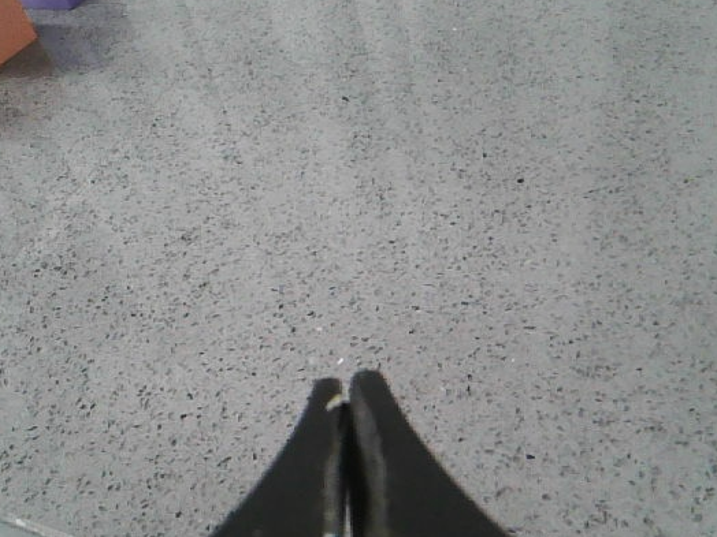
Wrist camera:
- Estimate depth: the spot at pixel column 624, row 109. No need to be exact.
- 33 cm
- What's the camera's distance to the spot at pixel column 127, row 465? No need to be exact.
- 24 cm
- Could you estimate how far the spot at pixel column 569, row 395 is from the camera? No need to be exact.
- 23 cm
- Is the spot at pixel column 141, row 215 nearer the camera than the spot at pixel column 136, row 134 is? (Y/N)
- Y
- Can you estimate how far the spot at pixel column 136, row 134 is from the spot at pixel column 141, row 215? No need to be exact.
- 8 cm
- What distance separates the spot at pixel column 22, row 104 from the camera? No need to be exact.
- 45 cm
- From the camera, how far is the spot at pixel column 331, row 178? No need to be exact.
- 34 cm
